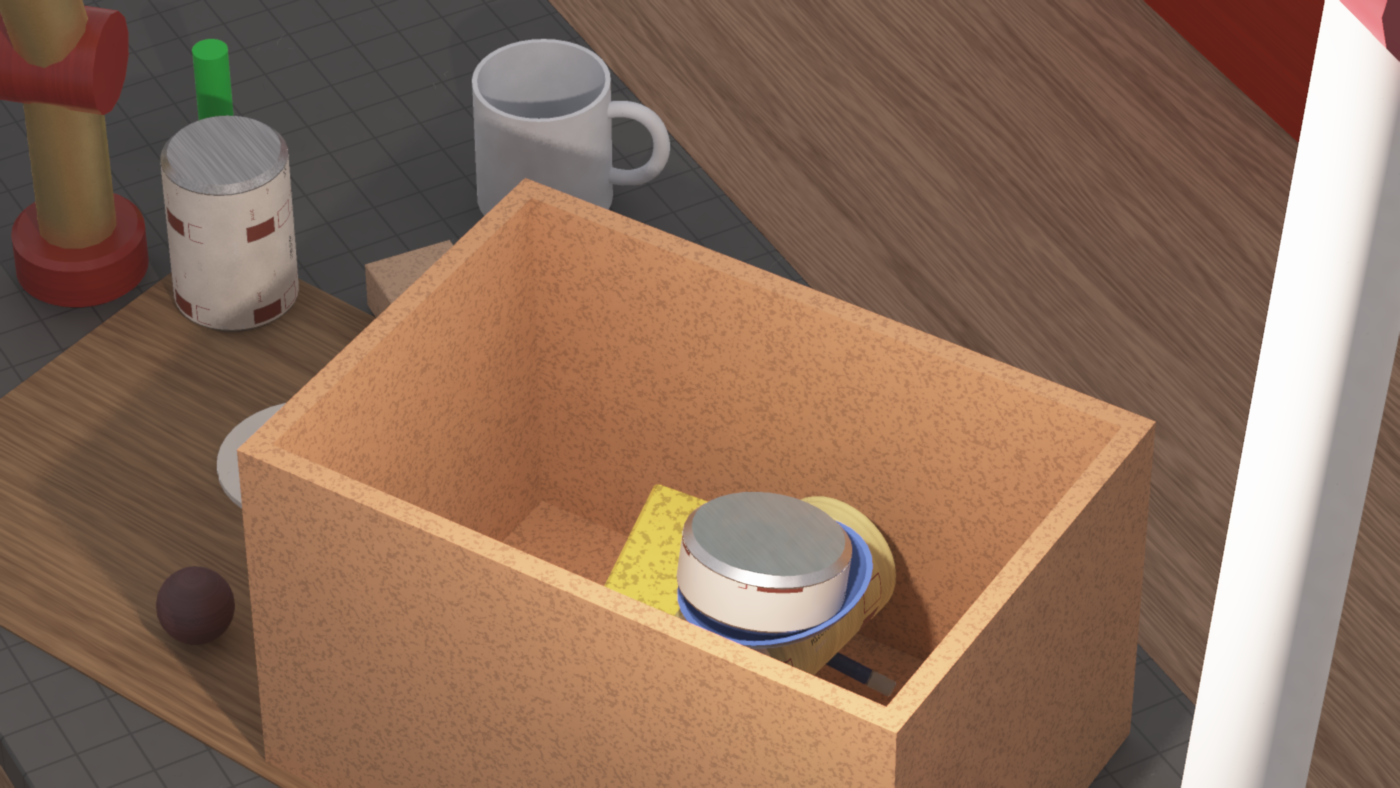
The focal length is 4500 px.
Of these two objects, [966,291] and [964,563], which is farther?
[966,291]

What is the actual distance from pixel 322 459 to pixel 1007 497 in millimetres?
354

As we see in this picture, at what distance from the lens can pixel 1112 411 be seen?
2.268 m

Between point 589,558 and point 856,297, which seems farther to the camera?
point 856,297

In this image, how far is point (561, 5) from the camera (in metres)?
4.083

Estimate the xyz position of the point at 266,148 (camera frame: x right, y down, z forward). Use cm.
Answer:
(-25.2, -14.3, 261.6)

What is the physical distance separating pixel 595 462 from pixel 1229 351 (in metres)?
1.310

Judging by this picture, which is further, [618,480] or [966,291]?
[966,291]

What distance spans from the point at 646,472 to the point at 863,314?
208 millimetres

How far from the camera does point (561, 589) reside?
85.42 inches

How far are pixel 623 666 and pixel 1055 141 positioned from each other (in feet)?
5.962

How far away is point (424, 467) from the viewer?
7.885 ft

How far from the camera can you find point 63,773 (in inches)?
93.98

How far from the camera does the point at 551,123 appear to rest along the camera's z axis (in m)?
2.676

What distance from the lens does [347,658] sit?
2297mm

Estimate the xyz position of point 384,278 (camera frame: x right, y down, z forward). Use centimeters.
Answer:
(-18.5, -6.8, 264.8)

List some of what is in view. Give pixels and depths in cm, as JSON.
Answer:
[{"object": "ball", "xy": [195, 605], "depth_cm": 243.0}]

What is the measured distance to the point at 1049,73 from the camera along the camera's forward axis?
4.002 meters
